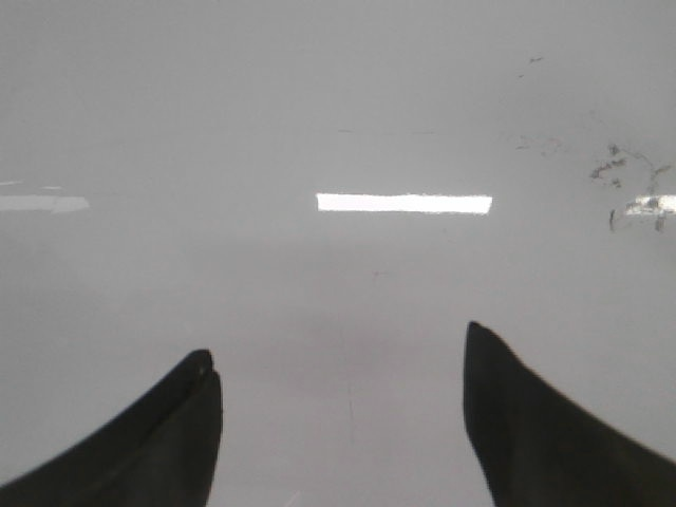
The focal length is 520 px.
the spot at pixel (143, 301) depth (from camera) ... 36.9 centimeters
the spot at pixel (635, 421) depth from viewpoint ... 35.7 centimeters
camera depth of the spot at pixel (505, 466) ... 9.4 centimeters
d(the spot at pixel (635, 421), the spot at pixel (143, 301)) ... 34.9 centimeters
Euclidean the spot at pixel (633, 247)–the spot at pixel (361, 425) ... 22.0 centimeters
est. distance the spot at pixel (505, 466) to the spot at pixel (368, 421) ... 28.3 centimeters
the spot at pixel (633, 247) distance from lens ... 35.3 centimeters
